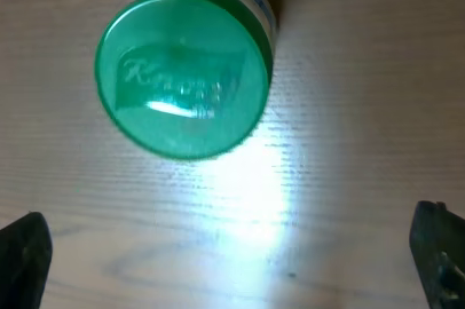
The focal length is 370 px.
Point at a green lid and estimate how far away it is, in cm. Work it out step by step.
Pixel: (183, 55)
Endpoints: (124, 9), (249, 133)
Size in pixels = sqrt((249 - 124)^2 + (133 - 9)^2) = 176 px
Physical size: about 6.2 cm
Depth = focal length * physical size / size in pixels = 370 * 6.2 / 176 = 13.0 cm
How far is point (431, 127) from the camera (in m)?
0.211
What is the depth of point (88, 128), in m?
0.252
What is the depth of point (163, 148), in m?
0.145
